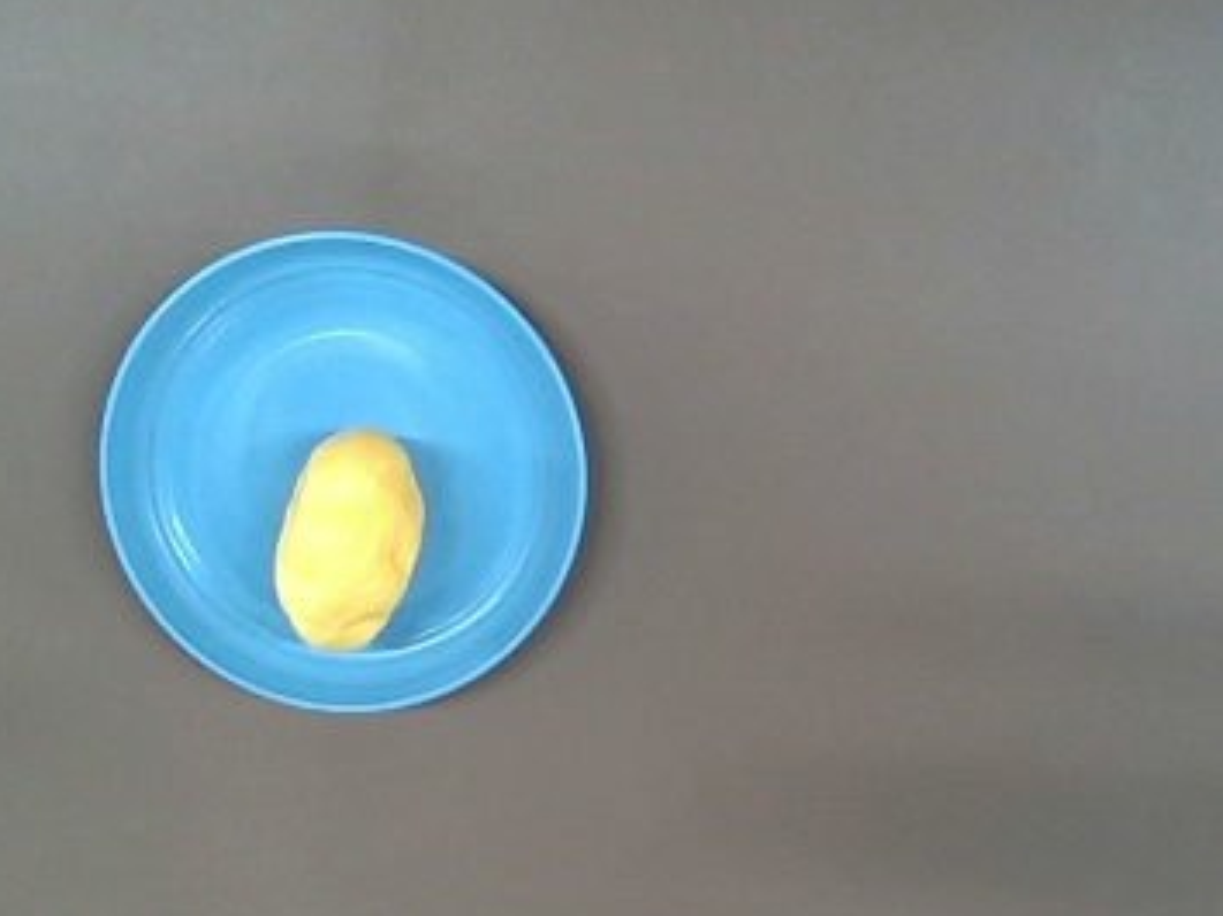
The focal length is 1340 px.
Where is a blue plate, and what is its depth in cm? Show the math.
Position in the image: (316, 337)
Opposite edges: (101, 471), (585, 471)
Size in pixels = 585 - 101 = 484 px
Real size: about 20.0 cm
Depth = focal length * real size / size in pixels = 1340 * 20.0 / 484 = 55.4 cm
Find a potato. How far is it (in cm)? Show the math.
Position in the image: (354, 534)
Opposite edges: (317, 643), (385, 437)
Size in pixels = sqrt((385 - 317)^2 + (643 - 437)^2) = 217 px
Real size: about 8.6 cm
Depth = focal length * real size / size in pixels = 1340 * 8.6 / 217 = 53.1 cm
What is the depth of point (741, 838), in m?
0.608
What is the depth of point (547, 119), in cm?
54.0
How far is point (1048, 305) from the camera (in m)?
0.557
